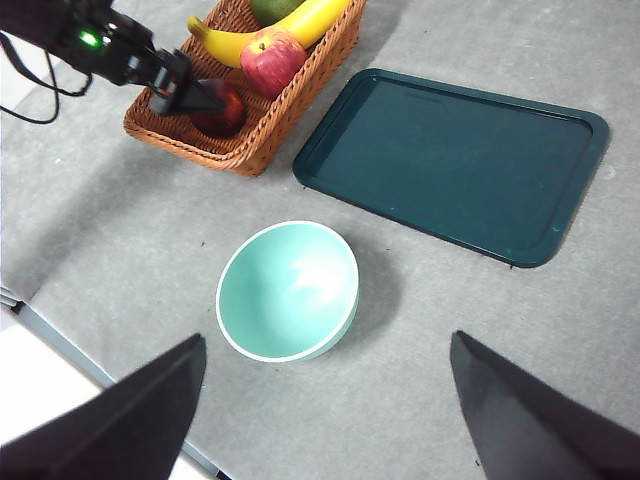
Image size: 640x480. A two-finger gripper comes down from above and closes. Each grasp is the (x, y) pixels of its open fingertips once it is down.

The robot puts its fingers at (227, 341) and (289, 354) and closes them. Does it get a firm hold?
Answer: No

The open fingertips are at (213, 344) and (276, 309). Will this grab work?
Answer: Yes

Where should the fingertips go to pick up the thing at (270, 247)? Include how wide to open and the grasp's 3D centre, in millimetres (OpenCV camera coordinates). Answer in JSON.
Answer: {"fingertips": [[298, 216], [301, 274]], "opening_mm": 62, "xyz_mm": [-26, 5, 413]}

